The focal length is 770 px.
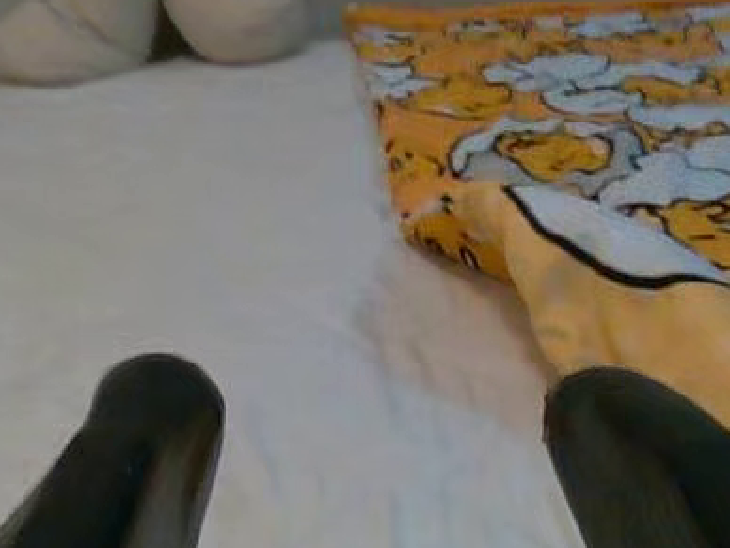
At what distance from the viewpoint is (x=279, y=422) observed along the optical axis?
15.89 inches

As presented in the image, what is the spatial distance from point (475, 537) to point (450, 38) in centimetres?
91.9

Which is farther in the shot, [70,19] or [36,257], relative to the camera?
[70,19]

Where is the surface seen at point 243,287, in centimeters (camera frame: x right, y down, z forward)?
(-8.6, 1.0, 54.4)

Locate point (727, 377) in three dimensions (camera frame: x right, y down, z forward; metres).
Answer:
(0.145, 0.042, 0.312)

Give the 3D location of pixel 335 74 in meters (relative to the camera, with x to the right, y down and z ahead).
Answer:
(-0.039, -0.258, 1.026)

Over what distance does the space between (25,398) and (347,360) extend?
19.0 cm

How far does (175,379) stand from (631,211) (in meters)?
0.53

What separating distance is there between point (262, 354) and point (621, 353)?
21.1 cm

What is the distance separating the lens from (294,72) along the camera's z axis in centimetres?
105.1

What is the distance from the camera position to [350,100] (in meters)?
0.92

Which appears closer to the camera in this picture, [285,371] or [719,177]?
[285,371]

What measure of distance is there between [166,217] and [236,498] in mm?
358

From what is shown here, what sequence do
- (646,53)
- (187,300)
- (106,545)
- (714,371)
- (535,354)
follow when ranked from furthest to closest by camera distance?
(646,53), (187,300), (535,354), (714,371), (106,545)

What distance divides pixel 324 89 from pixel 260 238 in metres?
0.40

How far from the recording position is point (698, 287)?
0.35 m

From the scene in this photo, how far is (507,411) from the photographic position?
1.315 feet

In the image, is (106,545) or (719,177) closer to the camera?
(106,545)

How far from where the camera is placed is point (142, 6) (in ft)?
3.63

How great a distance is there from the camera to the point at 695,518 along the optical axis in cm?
7.0

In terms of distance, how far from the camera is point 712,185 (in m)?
0.62

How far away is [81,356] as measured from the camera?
0.47 m

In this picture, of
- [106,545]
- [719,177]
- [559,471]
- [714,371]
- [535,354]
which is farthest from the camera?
[719,177]
